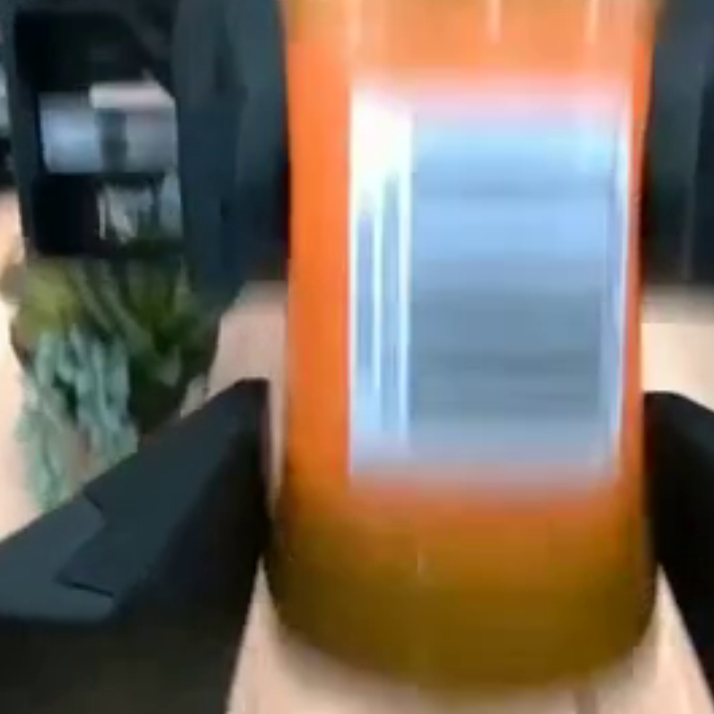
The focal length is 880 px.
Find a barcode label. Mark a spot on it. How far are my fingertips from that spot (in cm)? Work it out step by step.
Where the fingertips would meet: pixel (463, 424), depth ≈ 10.9 cm
Barcode label: pixel (491, 171), depth ≈ 8.5 cm
Forward = object depth - fingertip depth = 8.5 - 10.9 = -2.4 cm
Right of the fingertips ≈ 0.0 cm
Down from the fingertips ≈ -2.9 cm
Distance = √(forward² + right² + down²) = √((-2.4)² + 0.0² + (-2.9)²) = 3.8 cm
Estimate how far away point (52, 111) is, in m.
0.172
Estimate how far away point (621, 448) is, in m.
0.086
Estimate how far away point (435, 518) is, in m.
0.084
